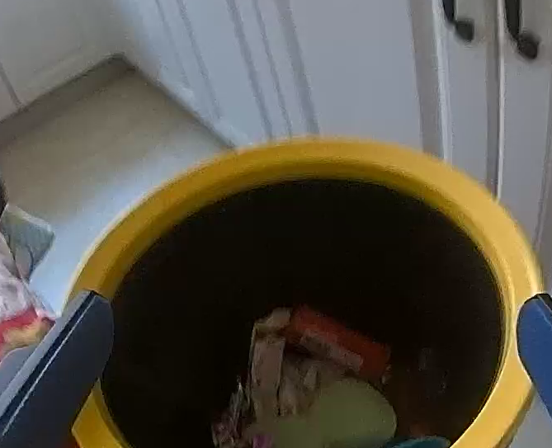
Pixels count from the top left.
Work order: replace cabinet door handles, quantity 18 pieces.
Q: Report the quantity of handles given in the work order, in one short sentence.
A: The work order lists 18 pieces.
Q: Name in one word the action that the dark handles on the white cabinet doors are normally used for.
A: Pulling
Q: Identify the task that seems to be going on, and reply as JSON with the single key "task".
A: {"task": "putting rubbish into a bin"}
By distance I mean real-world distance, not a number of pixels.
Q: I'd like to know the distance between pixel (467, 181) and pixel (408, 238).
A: Roughly 2.6in.
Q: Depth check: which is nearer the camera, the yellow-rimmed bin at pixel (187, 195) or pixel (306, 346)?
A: The yellow-rimmed bin at pixel (187, 195).
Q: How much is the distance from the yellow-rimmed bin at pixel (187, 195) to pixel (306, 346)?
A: Roughly 7.0in.
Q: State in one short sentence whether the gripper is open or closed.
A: The gripper is open.
